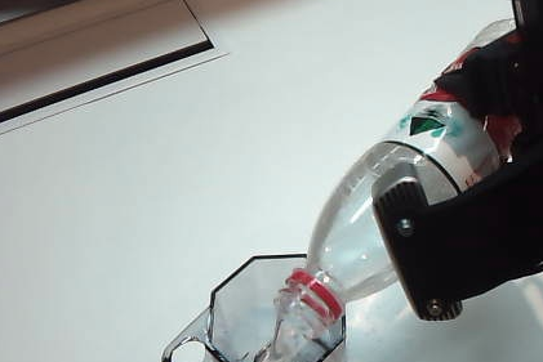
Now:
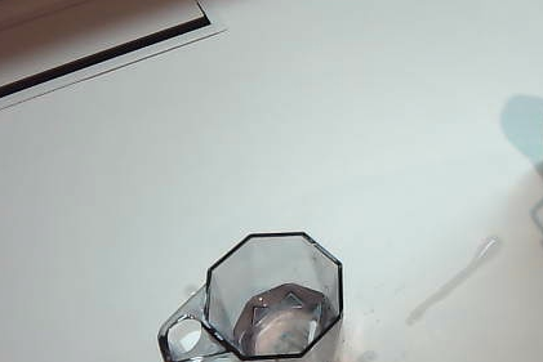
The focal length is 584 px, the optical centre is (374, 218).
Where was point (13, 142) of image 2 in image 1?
[19, 164]
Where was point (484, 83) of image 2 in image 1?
hidden
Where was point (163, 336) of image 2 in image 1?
[166, 358]
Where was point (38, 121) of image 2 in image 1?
[43, 144]
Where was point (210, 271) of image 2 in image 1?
[214, 292]
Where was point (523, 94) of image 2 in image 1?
hidden
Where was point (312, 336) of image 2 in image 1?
[316, 358]
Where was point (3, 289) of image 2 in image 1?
[7, 311]
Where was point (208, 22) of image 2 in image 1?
[211, 46]
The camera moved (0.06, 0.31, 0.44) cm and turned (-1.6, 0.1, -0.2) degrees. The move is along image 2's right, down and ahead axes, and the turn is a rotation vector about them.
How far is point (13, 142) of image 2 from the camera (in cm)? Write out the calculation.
Match in image 1: (19, 164)
Lens distortion: small
Without the rotation = (19, 164) rotated by (1.6, -0.1, 0.2) degrees = (17, 146)
Disparity in x = 17 - 13 = 4 px, too small to triangulate
Estimated depth ≈ 51.0 cm
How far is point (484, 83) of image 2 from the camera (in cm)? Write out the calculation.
Match in image 1: hidden, so can't triangulate
Estimated depth ≈ 55.4 cm
